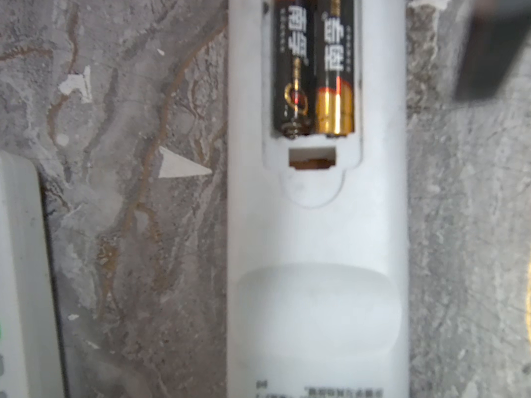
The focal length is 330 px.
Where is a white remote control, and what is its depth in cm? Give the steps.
Position in the image: (316, 246)
Opposite edges: (228, 225), (407, 225)
Size in pixels = 407 - 228 = 179 px
Actual size ≈ 4.6 cm
Depth = focal length × actual size / size in pixels = 330 × 4.6 / 179 = 8.5 cm
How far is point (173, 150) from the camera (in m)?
0.112
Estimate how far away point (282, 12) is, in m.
0.085
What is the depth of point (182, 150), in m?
0.111
